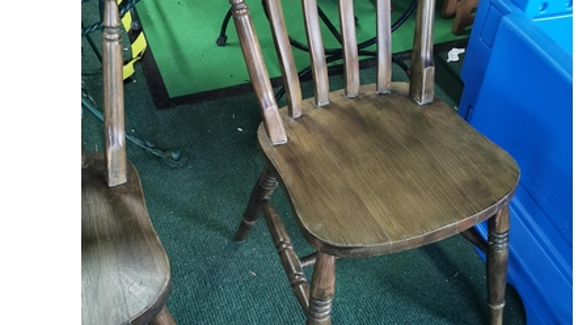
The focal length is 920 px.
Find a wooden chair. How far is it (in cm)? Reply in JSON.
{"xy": [358, 127], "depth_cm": 149.4}
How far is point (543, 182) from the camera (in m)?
1.58
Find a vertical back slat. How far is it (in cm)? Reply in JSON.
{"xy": [113, 83], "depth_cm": 131.6}
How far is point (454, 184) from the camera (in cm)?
139.2
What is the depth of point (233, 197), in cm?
191.1
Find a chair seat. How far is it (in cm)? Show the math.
Location: (387, 167)
Opposite edges: (266, 159), (518, 177)
Span in pixels = sqrt((518 - 266)^2 + (177 - 159)^2) = 253 px
True span: about 38.6 cm
Distance = focal length * true span / span in pixels = 920 * 38.6 / 253 = 140.4 cm
